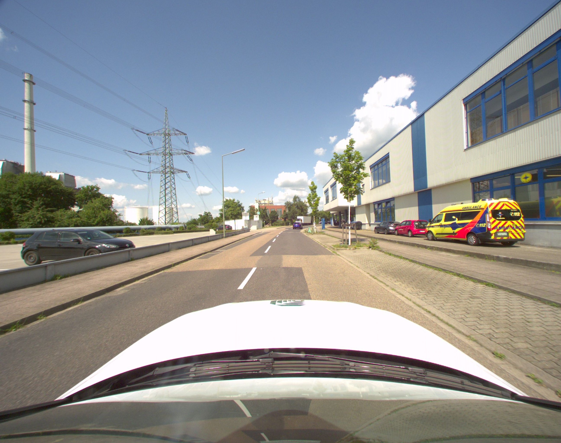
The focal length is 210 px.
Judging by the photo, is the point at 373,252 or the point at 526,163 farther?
the point at 526,163

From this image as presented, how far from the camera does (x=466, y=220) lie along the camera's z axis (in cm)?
1158

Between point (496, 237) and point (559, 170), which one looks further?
point (559, 170)

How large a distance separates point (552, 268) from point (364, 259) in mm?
4495

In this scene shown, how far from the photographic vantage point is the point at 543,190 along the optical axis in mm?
10158

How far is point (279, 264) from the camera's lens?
23.4ft

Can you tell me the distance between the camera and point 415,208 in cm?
2045

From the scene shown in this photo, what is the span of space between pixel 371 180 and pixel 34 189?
76.6m

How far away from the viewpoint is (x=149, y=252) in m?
10.2

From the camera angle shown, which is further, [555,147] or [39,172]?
[39,172]

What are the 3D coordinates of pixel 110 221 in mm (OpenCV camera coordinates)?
(-38358, 285, 46297)

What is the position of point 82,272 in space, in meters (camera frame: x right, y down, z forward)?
(-6.02, 1.53, 6.25)

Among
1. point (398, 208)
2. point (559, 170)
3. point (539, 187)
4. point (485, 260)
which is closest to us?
point (485, 260)

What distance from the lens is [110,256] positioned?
797 cm

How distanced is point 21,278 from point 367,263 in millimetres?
9781

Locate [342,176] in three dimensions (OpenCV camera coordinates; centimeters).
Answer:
(352, -264, 1273)

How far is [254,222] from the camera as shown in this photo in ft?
179

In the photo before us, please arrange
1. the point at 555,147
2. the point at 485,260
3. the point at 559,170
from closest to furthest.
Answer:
1. the point at 485,260
2. the point at 555,147
3. the point at 559,170

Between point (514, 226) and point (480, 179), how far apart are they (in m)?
4.34

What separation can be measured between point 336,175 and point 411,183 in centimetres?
1211

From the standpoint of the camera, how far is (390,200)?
83.1 ft

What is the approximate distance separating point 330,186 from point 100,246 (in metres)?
42.3

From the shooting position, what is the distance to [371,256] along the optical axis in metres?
8.71
